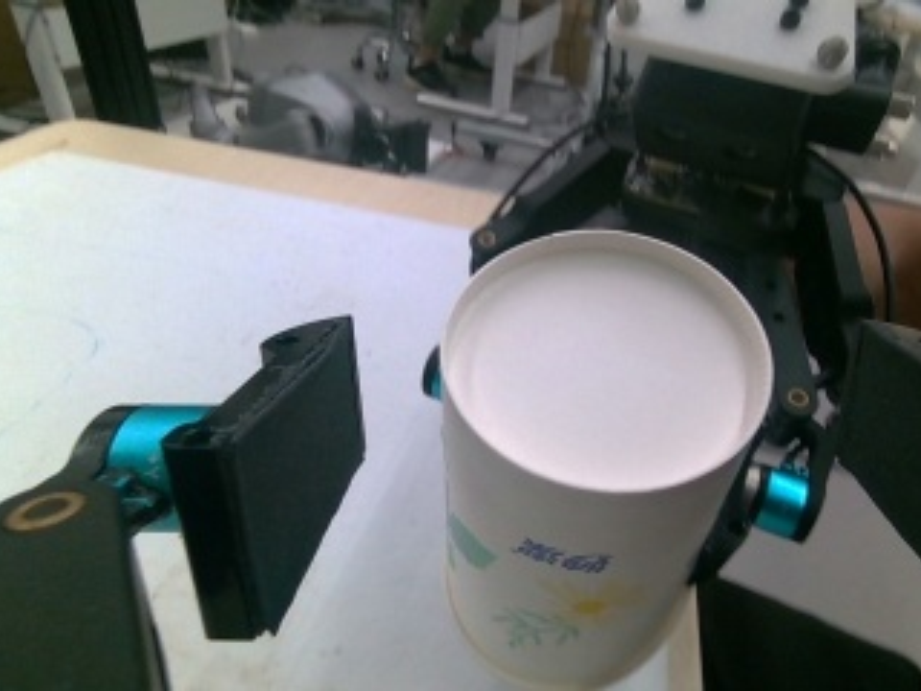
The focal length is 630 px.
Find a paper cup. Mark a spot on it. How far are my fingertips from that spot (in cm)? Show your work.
Where the fingertips would meet: at (597, 386), depth ≈ 11.4 cm
Paper cup: at (608, 364), depth ≈ 9.4 cm
Forward = object depth - fingertip depth = 9.4 - 11.4 = -2.0 cm
Right of the fingertips ≈ 0.0 cm
Down from the fingertips ≈ -0.5 cm
Distance = sqrt(forward^2 + right^2 + down^2) = sqrt((-2.0)^2 + 0.0^2 + (-0.5)^2) = 2.1 cm
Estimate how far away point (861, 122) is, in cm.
14.8
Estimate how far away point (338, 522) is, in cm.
26.6
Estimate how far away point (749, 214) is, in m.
0.171
